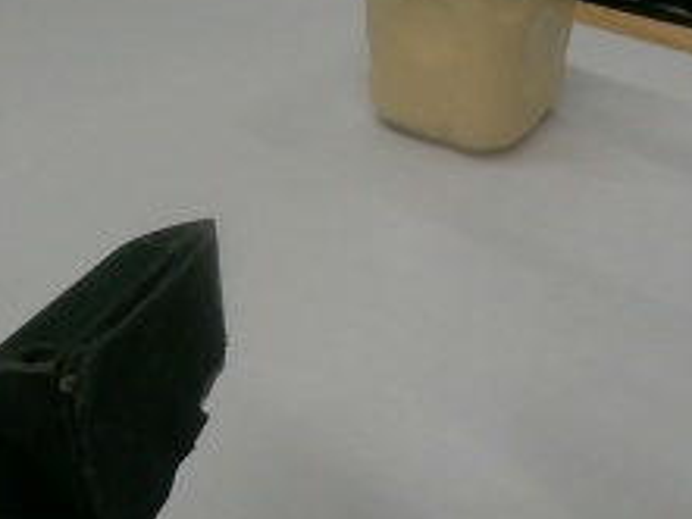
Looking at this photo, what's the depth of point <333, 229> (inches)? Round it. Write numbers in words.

eleven inches

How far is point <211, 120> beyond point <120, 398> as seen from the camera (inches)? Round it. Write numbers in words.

eleven inches

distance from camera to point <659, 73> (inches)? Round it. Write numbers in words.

fifteen inches

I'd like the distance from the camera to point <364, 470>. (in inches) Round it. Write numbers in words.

eight inches

